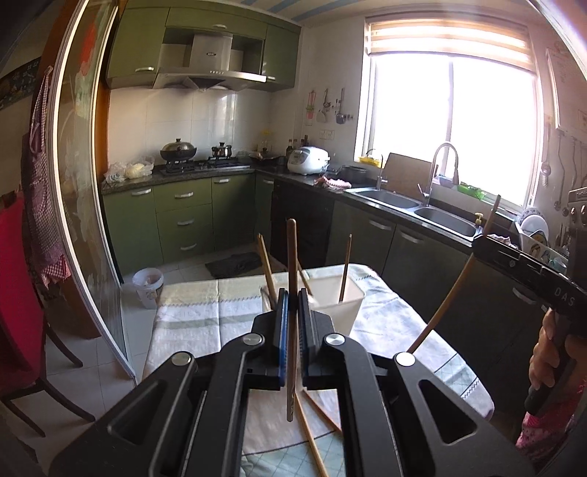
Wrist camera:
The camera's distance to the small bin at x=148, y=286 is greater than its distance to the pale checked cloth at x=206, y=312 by 0.780 m.
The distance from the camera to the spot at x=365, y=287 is 0.584 m.
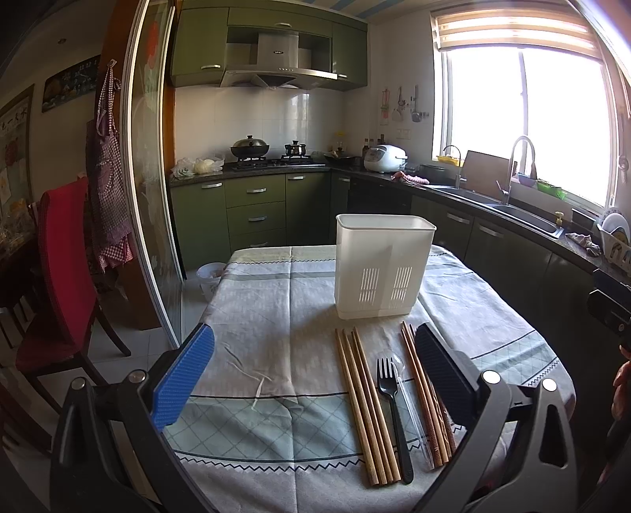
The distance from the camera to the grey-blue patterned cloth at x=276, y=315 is 0.387 m.
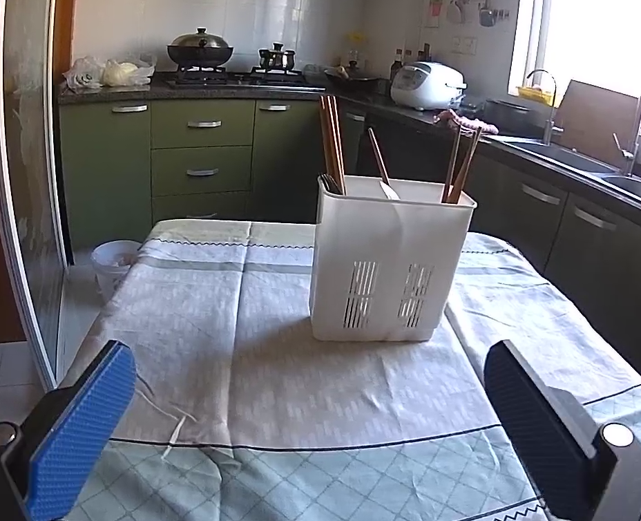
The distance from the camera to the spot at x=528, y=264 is 0.638 m.
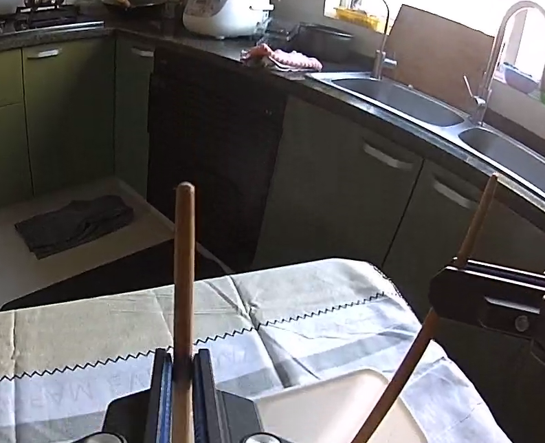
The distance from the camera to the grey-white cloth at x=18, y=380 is 0.305 m.
